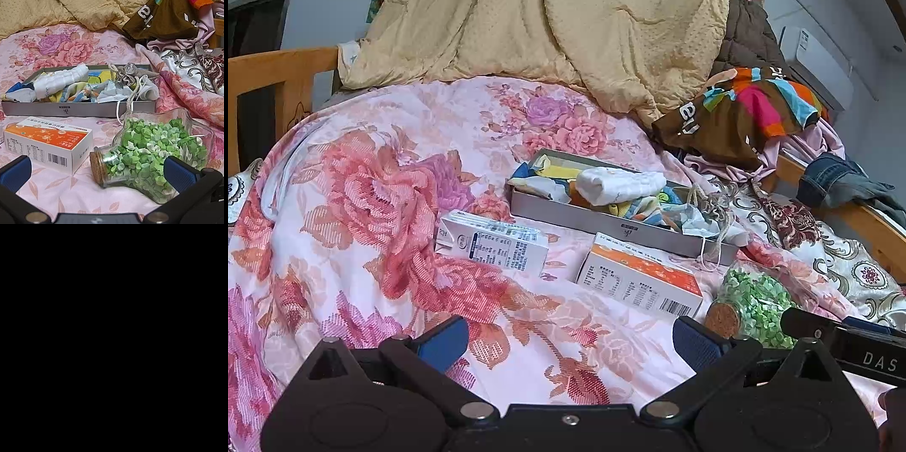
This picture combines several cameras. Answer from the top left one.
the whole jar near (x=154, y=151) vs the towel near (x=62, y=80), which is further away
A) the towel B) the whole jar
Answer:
A)
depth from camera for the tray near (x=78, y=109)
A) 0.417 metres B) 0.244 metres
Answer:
A)
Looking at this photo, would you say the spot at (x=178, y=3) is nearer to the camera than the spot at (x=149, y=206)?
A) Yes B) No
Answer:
B)
